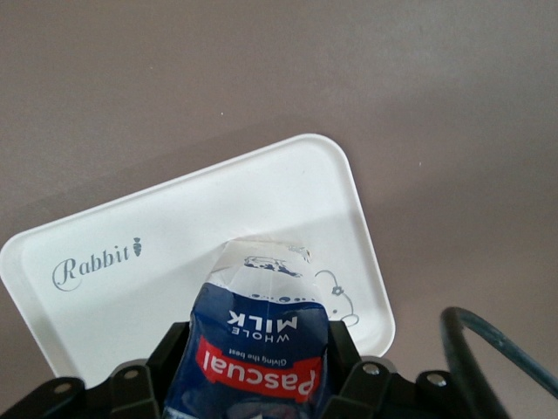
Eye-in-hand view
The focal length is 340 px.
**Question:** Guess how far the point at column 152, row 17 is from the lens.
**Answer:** 0.258 m

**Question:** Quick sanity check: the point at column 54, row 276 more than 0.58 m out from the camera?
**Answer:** no

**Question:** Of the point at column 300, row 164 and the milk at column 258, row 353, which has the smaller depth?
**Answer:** the milk at column 258, row 353

